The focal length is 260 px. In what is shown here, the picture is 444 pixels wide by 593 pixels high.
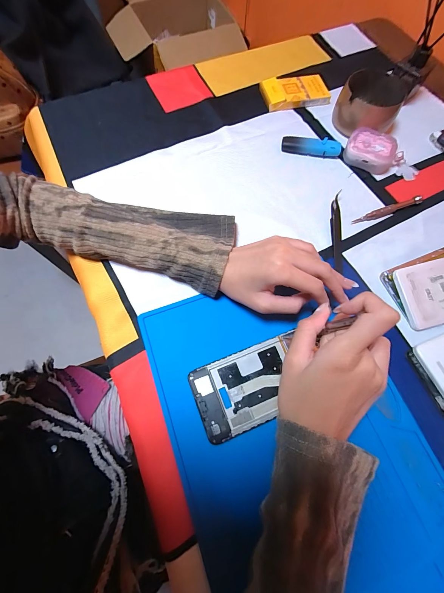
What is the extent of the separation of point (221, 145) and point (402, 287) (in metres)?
0.310

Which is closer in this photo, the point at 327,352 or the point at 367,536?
the point at 327,352

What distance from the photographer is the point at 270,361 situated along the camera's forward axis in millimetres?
272

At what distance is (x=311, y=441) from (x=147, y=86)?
1.777 ft

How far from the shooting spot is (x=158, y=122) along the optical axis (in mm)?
400

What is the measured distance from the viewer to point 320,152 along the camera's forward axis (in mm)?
376

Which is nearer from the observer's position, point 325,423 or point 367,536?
point 325,423

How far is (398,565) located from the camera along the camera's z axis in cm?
21.8

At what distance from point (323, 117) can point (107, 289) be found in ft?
1.375

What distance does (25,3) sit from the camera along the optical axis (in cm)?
61.6

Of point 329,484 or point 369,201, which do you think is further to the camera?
point 369,201

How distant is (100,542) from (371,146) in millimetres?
608

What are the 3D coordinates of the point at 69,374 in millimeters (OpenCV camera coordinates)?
(-247, 126, 421)

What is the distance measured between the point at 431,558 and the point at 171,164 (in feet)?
1.646

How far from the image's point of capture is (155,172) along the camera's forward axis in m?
0.371

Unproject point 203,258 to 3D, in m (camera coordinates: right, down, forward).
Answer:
(-0.020, -0.039, 0.272)

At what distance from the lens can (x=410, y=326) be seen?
0.948 feet

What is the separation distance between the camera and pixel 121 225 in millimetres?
277

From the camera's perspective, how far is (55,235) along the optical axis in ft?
0.919

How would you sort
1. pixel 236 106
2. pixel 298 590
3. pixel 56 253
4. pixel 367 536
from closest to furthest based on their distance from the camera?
pixel 298 590 → pixel 367 536 → pixel 236 106 → pixel 56 253

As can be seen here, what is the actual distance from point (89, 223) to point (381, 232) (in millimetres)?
352

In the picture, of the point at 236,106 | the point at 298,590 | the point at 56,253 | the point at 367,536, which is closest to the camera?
the point at 298,590

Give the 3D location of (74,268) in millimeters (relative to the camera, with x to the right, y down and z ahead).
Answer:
(-176, -34, 311)
